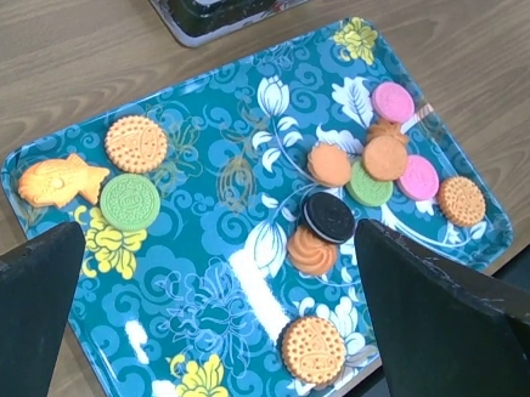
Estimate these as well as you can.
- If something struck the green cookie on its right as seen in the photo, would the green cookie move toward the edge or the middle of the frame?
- the edge
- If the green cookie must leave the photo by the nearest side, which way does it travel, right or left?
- left
